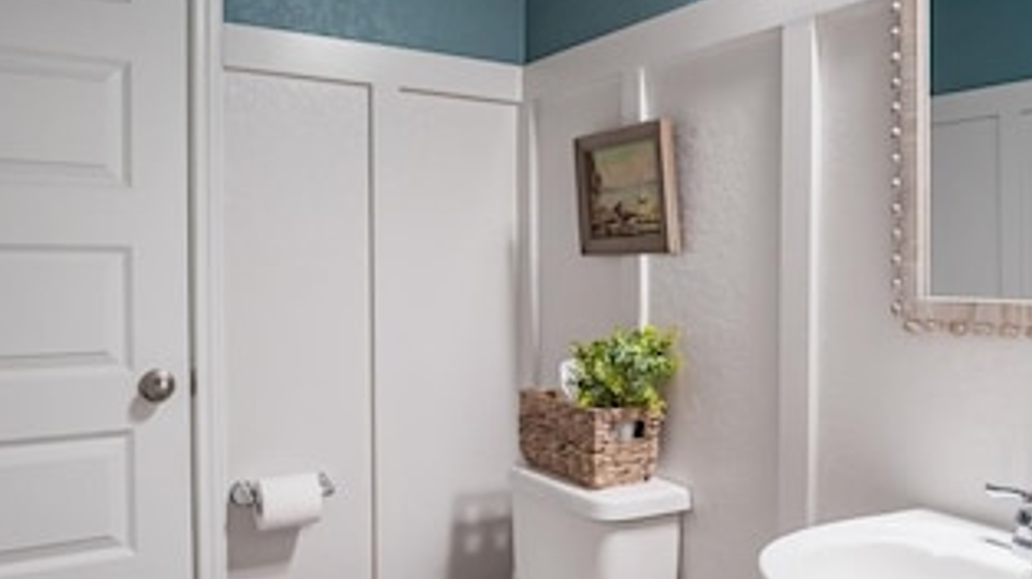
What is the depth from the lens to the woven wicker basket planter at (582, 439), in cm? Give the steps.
Edge pixels: (517, 428), (659, 460)
True size parallel to the image plane ~ 29.7 cm
Size in the image = sqrt((659 - 517)**2 + (460 - 428)**2) = 146 px
Focal length ~ 860 px
Distance = focal length * true size / size in the image = 860 * 29.7 / 146 = 174.9 cm
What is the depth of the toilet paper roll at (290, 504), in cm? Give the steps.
Edge pixels: (257, 501), (325, 501)
True size parallel to the image plane ~ 14.9 cm
Size in the image = 325 - 257 = 68 px
Distance = focal length * true size / size in the image = 860 * 14.9 / 68 = 188.4 cm
